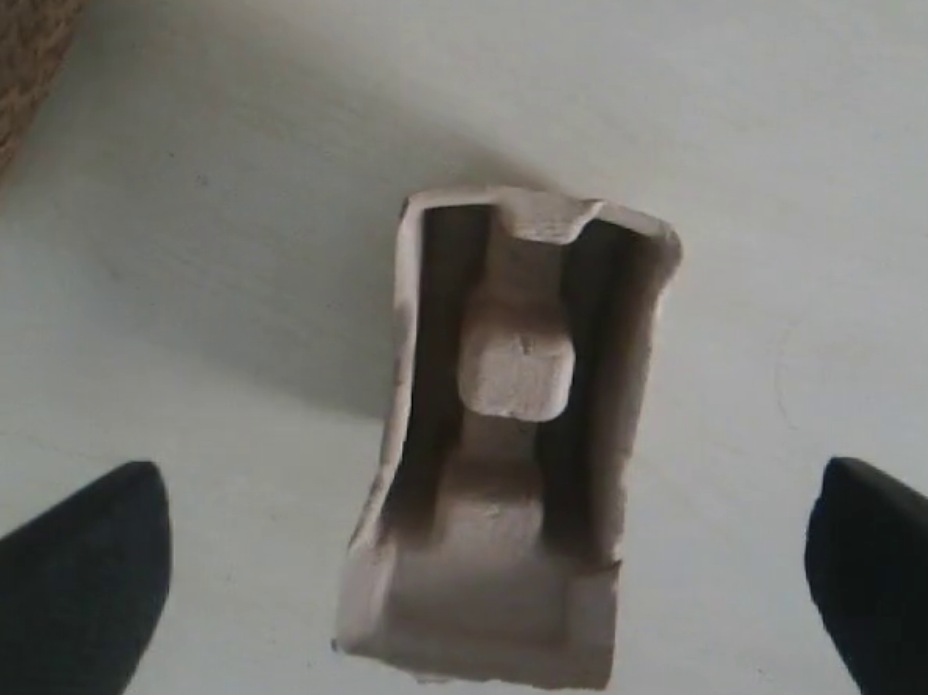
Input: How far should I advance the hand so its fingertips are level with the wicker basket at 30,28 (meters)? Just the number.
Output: 0.076
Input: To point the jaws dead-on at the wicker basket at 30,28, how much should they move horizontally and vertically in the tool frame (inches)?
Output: left 3.9 / up 2.8
